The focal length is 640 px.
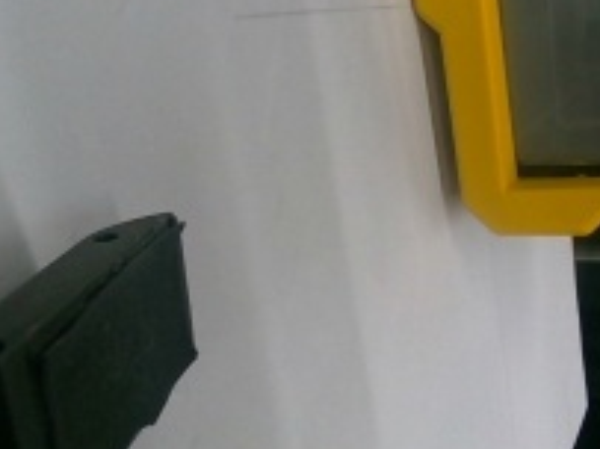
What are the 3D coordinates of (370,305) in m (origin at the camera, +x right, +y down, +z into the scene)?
(0.021, 0.023, 0.185)

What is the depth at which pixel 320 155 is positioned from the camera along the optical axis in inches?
6.46

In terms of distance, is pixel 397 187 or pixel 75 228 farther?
pixel 397 187

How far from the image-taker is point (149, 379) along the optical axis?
84 millimetres

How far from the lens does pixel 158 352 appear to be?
8.6cm

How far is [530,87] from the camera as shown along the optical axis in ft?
0.657

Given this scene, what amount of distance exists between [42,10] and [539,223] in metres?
0.156

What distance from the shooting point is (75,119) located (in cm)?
10.9

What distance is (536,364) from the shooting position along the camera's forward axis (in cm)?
32.7

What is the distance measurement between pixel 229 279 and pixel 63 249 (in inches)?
1.49

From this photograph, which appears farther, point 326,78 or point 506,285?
point 506,285

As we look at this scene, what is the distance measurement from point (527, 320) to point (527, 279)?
2.1 cm

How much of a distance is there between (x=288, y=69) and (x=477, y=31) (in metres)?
0.074

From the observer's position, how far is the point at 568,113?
196 millimetres

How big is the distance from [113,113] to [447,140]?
14.3cm

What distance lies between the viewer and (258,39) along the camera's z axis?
144 mm

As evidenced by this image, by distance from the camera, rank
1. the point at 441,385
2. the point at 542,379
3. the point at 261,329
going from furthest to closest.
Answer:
the point at 542,379, the point at 441,385, the point at 261,329

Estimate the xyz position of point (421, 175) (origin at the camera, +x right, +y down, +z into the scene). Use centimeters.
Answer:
(4.1, -1.6, 21.1)

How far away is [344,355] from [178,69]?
8.7cm

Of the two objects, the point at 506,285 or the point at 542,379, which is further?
the point at 542,379

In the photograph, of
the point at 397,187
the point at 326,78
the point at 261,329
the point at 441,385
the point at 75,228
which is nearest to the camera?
the point at 75,228

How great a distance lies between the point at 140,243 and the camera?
0.082 m

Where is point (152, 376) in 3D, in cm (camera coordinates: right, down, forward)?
(-1.8, 1.9, 8.4)
